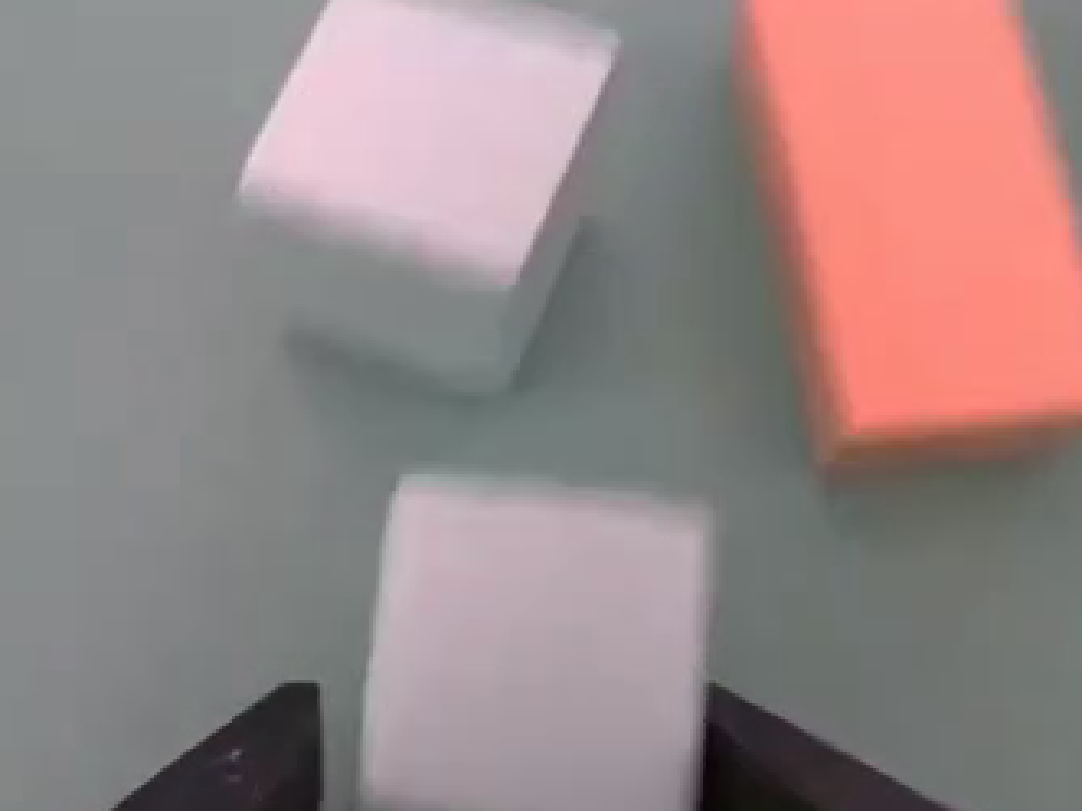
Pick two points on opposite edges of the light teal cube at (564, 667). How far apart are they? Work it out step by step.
Real size ≈ 3.0 cm
Opposite edges: (370, 652), (706, 678)
Size in pixels = √((706 − 370)² + (678 − 652)²) = 337 px
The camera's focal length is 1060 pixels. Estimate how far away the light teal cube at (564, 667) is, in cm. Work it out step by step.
Depth = focal length × real size ÷ size in pixels = 1060 × 3.0 ÷ 337 = 9.4 cm
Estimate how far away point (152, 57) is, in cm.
14.6
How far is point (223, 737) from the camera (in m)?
0.091
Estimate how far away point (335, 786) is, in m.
0.120
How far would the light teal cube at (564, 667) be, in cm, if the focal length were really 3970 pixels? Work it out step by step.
Depth = focal length × real size ÷ size in pixels = 3970 × 3.0 ÷ 337 = 35.3 cm
